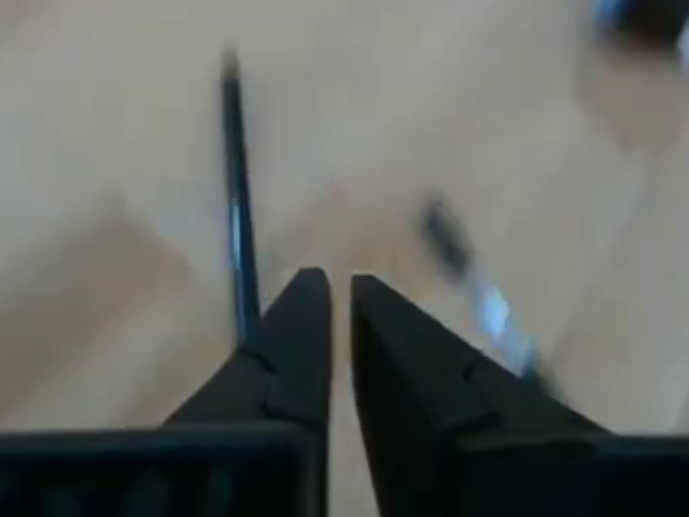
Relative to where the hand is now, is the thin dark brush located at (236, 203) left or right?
left
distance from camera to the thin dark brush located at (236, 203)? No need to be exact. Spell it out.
one hundred seventy-seven millimetres
